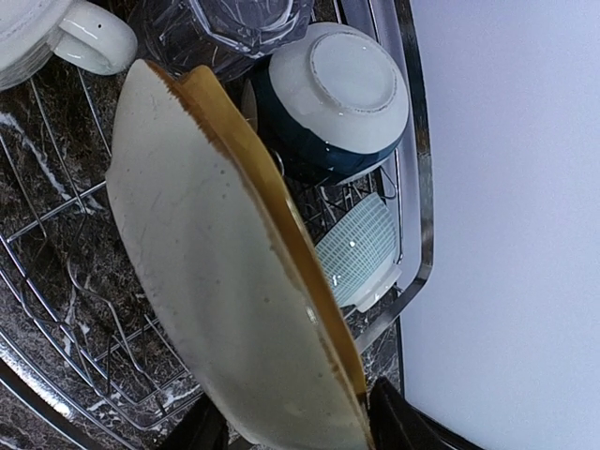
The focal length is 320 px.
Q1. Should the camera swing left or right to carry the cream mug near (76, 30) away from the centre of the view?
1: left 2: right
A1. 2

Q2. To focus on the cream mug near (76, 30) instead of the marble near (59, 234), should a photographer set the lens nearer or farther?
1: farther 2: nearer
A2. 2

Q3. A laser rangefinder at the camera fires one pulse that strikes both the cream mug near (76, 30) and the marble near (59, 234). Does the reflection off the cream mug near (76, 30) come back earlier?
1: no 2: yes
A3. 2

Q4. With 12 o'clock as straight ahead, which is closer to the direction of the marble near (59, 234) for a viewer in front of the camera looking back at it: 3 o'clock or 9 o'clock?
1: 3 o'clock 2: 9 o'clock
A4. 1

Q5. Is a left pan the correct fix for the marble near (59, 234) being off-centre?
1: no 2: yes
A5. 2

